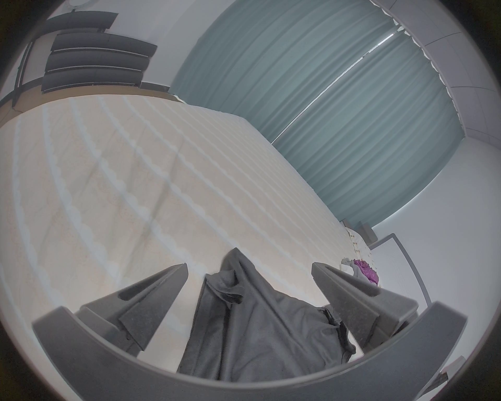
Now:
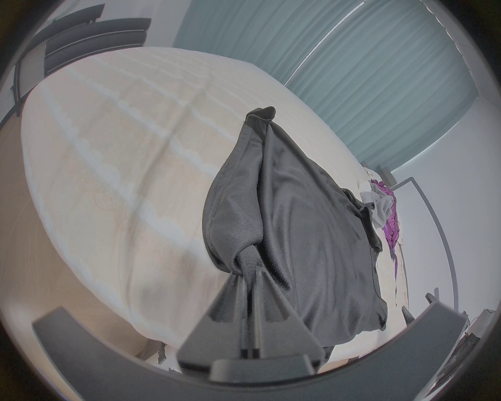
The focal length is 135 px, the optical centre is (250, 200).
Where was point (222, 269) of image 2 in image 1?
out of view
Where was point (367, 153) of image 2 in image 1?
[349, 211]
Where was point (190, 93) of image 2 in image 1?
[128, 234]
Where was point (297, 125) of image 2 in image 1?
[281, 223]
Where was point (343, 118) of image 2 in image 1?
[328, 177]
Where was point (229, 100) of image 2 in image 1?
[189, 228]
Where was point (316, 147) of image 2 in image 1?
[299, 253]
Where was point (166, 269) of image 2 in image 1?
out of view
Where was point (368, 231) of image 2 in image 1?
[343, 340]
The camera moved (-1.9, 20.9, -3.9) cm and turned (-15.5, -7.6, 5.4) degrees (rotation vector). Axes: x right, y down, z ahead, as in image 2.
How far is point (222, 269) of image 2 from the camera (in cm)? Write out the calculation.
In image 1: out of view, so can't triangulate
Depth ≈ 10.4 cm
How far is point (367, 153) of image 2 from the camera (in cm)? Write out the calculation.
In image 1: (349, 211)
Lens distortion: too large to triangulate
Depth ≈ 128.0 cm
